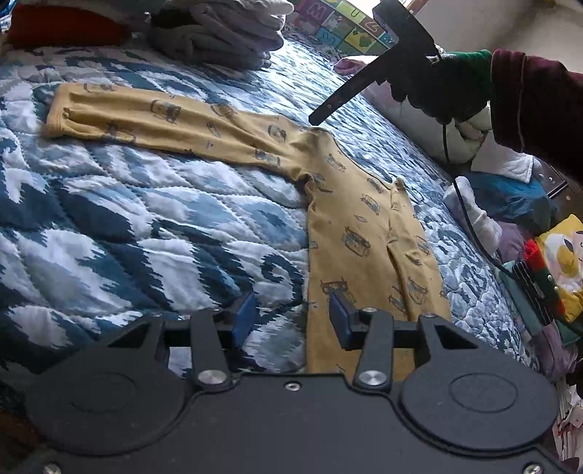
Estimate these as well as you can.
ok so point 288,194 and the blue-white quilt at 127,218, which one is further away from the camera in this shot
point 288,194

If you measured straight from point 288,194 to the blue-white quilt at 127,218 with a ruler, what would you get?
about 14.4 cm

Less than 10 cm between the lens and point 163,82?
no

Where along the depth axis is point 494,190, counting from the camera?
about 85.8 cm

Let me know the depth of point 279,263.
about 18.7 cm

